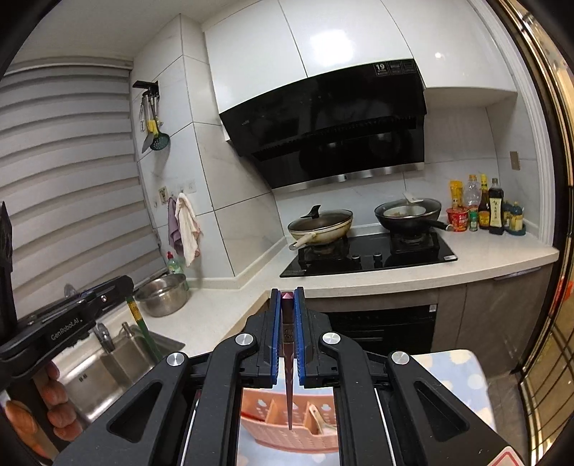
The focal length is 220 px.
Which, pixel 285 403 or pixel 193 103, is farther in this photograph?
pixel 193 103

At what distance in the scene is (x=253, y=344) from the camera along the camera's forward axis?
0.07 metres

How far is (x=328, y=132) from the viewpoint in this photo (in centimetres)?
92.2

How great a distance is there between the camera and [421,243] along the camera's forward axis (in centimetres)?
85.4

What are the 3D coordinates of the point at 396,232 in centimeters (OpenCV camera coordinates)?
(47.5, -3.6, 89.8)

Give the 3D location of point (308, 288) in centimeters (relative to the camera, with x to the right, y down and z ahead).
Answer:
(7.5, 17.7, 81.3)

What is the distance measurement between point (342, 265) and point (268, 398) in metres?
0.68

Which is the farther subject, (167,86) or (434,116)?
(434,116)

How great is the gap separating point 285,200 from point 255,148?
45.0cm

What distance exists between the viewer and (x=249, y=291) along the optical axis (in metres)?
0.90

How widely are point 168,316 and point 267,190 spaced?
0.89 metres

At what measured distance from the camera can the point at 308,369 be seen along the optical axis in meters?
0.06

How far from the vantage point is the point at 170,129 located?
0.82 meters

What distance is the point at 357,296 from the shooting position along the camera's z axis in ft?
2.50

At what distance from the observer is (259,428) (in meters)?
0.26

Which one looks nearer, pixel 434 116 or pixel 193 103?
pixel 193 103

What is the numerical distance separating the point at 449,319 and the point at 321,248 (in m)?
0.68
